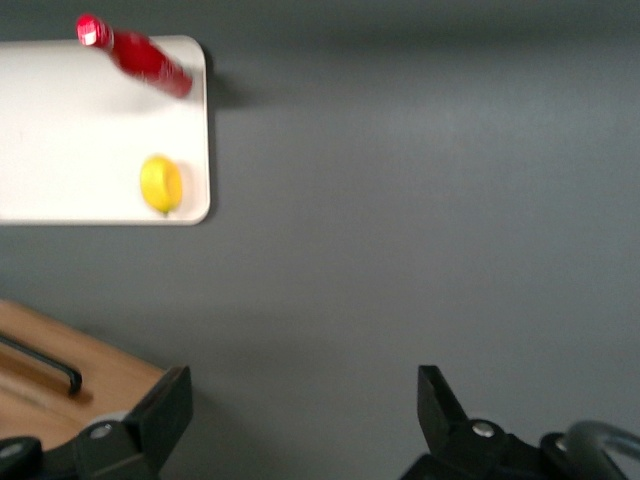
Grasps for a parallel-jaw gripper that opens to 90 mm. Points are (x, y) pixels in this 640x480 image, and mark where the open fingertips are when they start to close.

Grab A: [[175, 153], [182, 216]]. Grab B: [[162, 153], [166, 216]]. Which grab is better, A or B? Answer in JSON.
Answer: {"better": "B", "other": "slips"}

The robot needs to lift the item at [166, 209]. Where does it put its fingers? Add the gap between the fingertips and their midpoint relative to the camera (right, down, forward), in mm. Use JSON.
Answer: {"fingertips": [[136, 180], [190, 187]], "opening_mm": 82, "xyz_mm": [-233, -82, 556]}

